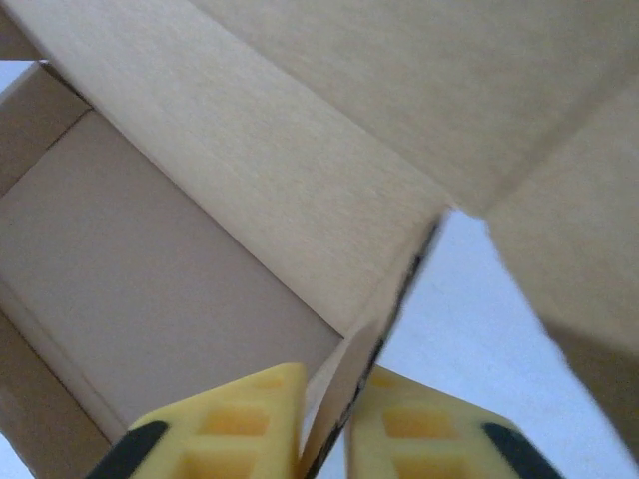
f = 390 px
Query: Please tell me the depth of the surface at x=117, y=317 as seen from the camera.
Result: ~10.9 in
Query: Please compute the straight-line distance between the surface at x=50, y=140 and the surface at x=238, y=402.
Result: ~13.3 in
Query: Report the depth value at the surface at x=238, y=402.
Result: ~2.8 in
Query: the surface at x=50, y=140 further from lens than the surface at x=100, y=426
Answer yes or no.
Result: yes
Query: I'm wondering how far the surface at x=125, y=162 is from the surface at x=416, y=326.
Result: ~10.0 in
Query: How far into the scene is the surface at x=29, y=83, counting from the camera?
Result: ~11.0 in
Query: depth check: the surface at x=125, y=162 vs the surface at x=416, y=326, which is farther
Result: the surface at x=125, y=162
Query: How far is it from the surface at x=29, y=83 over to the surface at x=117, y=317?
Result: ~7.1 in
